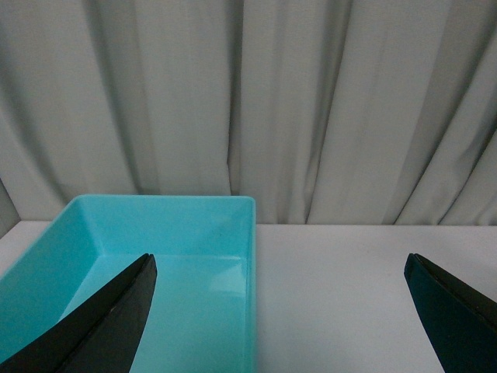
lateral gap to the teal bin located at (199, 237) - Left by 7.9 centimeters
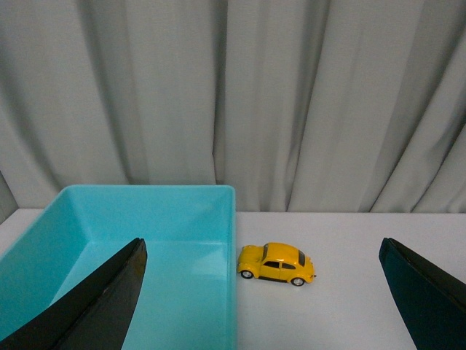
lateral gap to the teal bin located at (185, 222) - Left by 8.0 centimeters
